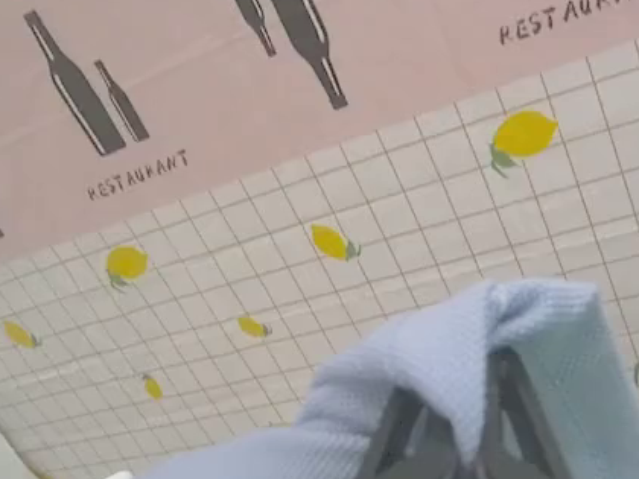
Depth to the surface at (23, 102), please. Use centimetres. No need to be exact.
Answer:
roughly 102 centimetres
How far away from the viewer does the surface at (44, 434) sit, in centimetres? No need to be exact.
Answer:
roughly 134 centimetres
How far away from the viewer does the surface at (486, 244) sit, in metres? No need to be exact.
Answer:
roughly 0.86 metres
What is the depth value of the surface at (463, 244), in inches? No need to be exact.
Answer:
roughly 34 inches
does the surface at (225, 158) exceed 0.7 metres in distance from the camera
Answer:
yes
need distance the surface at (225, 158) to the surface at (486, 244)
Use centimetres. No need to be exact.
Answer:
roughly 33 centimetres
